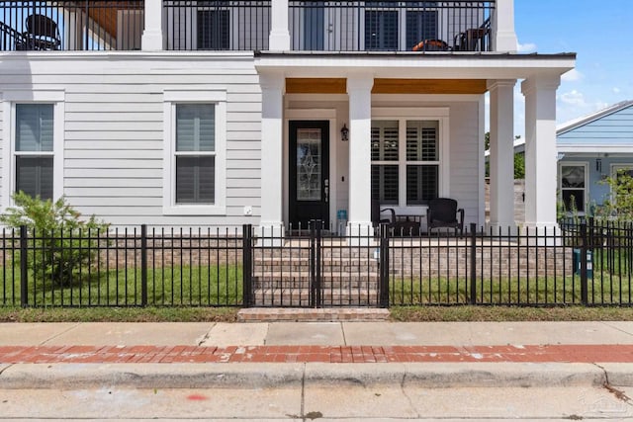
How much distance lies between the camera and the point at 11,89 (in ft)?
32.2

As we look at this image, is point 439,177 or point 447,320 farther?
point 439,177

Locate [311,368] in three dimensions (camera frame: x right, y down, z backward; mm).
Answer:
(-50, 1456, -4574)

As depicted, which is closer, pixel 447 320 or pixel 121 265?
pixel 447 320

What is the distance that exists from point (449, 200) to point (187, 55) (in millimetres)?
6338

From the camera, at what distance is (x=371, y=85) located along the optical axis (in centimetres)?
895

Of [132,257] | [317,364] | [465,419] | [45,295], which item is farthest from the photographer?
[132,257]

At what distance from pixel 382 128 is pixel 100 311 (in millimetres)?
7421

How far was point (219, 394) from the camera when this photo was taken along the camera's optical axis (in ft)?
14.3

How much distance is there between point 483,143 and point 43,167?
31.1 ft

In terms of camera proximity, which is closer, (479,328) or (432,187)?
(479,328)

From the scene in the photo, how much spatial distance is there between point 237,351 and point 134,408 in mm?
1262

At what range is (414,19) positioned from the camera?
11.9 meters

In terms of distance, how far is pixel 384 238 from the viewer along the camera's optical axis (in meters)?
6.68

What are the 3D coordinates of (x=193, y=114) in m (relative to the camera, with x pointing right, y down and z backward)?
(-2.51, -1.97, -10.06)

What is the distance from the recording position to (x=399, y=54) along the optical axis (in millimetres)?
8656

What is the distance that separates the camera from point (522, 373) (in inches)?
177

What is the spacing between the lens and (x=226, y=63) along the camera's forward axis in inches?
392

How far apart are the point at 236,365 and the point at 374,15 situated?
32.5 feet

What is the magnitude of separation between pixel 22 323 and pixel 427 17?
1060cm

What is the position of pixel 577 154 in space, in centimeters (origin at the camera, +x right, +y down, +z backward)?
(832, -180, -1577)

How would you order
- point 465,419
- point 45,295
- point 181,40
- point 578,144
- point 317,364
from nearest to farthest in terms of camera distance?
point 465,419, point 317,364, point 45,295, point 181,40, point 578,144

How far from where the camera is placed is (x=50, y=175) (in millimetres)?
10023
